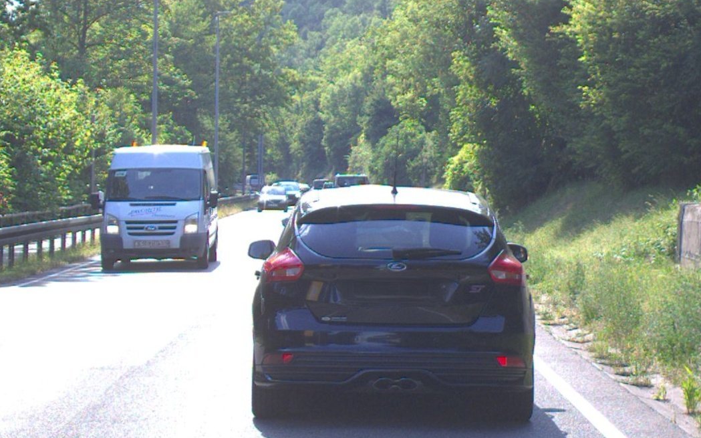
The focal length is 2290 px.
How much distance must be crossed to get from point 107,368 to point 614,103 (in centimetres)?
3161

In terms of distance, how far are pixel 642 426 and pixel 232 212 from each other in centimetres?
3042

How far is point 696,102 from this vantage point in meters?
43.7

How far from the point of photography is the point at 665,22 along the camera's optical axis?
44.4m

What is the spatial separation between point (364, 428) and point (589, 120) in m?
40.6

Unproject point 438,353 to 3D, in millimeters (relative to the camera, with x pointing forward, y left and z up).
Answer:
(13583, -520, -792)

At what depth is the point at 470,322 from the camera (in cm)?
1364

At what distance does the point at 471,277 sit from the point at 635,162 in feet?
124

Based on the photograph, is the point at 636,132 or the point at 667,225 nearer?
the point at 667,225

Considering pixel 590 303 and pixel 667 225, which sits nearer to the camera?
pixel 590 303

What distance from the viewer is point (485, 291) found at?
44.9 ft

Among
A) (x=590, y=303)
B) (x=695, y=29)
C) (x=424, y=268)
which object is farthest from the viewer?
(x=695, y=29)

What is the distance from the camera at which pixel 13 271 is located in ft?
121

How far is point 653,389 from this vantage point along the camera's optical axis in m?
17.1

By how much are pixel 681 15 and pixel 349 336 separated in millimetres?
31423

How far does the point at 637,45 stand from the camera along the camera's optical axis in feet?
149

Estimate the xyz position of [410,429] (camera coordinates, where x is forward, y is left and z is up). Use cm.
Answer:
(1376, -36, -126)

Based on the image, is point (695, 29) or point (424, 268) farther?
point (695, 29)

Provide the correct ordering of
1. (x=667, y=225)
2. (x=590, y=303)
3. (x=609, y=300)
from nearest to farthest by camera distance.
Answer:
1. (x=609, y=300)
2. (x=590, y=303)
3. (x=667, y=225)

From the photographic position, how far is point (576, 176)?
61.4 m

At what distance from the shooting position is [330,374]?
1361 cm

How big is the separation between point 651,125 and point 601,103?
6.24m

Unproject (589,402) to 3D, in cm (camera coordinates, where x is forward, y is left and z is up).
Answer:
(1574, -164, -125)
